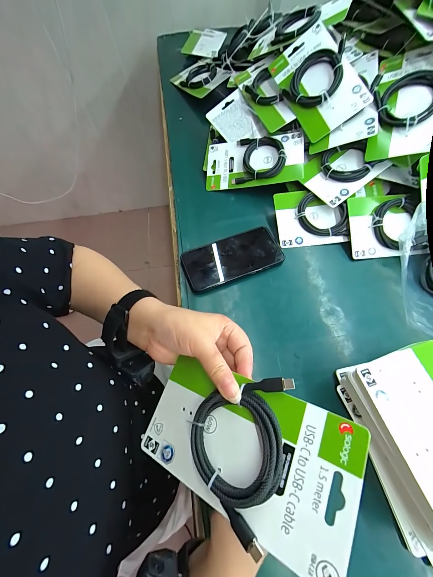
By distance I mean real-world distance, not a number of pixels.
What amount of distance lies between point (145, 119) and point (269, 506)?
1.295 m

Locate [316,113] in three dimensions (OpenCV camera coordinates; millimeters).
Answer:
(173, -302, 417)

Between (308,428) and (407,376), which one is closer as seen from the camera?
(308,428)

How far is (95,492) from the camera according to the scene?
0.207 metres

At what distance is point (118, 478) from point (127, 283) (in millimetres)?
212

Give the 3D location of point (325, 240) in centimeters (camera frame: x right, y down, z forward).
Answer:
(18.4, -8.0, 40.8)

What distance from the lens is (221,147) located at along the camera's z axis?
1.580 ft

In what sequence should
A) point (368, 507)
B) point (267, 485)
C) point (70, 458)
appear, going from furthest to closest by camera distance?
point (368, 507)
point (70, 458)
point (267, 485)

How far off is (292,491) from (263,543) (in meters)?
0.038

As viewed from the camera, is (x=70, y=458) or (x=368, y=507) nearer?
(x=70, y=458)

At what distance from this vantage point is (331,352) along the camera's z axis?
33.2 cm

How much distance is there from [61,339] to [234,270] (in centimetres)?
24.1

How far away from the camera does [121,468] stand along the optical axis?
239 mm

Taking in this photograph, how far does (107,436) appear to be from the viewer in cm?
23.2

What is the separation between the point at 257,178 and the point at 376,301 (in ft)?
0.941

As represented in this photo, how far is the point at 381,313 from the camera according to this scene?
0.347 m

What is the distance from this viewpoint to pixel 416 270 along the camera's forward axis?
37.4 centimetres

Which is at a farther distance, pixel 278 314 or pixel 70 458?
pixel 278 314

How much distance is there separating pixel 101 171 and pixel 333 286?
131.3 cm

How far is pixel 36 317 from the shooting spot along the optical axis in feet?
0.745

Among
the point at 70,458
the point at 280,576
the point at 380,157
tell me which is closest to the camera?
the point at 70,458

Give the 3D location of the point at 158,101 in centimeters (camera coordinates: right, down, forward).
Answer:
(-23.6, -76.2, 98.5)

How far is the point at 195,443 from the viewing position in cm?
20.8
